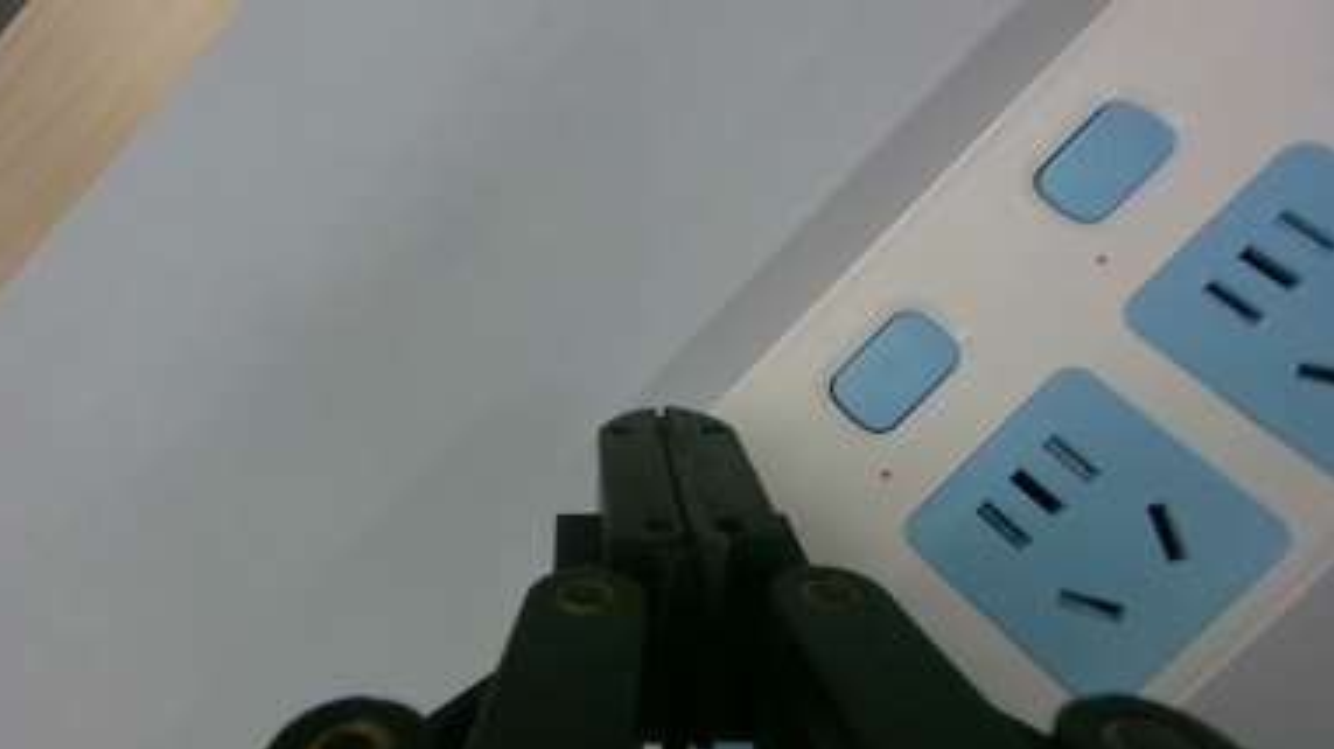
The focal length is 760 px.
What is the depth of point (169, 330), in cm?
18.4
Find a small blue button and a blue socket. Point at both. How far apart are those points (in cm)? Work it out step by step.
Small blue button: pixel (894, 369), depth ≈ 11.1 cm
Blue socket: pixel (1097, 526), depth ≈ 10.1 cm
Difference across the image ≈ 3.2 cm
Depth difference = 11.1 - 10.1 = 1.0 cm
Distance = √(difference across the image² + depth difference²) = √(3.2² + 1.0²) = 3.4 cm
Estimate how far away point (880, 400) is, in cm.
11.1
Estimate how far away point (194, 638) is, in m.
0.17
